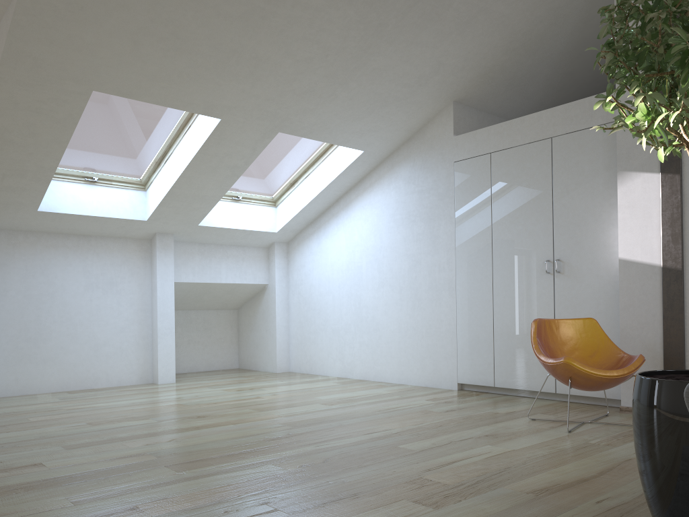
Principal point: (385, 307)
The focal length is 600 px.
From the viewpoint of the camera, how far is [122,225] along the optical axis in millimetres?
6435

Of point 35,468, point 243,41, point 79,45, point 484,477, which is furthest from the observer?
point 243,41

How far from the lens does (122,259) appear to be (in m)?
6.67

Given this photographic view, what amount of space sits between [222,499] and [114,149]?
4.48 meters

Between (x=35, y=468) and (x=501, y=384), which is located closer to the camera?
(x=35, y=468)

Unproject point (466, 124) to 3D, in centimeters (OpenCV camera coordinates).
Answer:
(81, -185, 602)

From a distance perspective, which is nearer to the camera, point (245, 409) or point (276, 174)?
point (245, 409)

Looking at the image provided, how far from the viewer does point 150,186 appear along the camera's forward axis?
6.38 meters

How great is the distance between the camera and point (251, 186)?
281 inches

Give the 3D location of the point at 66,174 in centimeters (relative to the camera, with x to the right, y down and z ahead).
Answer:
(-316, -133, 592)

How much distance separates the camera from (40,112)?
457cm

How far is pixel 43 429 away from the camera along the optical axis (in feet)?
13.7

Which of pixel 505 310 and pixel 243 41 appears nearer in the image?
pixel 243 41

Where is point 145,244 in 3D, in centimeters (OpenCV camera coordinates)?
(-276, -73, 685)

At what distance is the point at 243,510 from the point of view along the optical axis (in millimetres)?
2398

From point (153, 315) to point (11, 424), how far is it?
102 inches

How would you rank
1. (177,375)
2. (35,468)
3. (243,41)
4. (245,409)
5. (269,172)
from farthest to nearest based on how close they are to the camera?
(177,375), (269,172), (245,409), (243,41), (35,468)

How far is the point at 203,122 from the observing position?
215 inches

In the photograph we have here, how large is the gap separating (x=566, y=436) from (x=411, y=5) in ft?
11.0

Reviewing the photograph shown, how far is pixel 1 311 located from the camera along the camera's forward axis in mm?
5887

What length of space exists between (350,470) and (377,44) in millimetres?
3490

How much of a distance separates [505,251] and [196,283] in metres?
3.87

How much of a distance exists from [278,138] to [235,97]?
1.37 meters
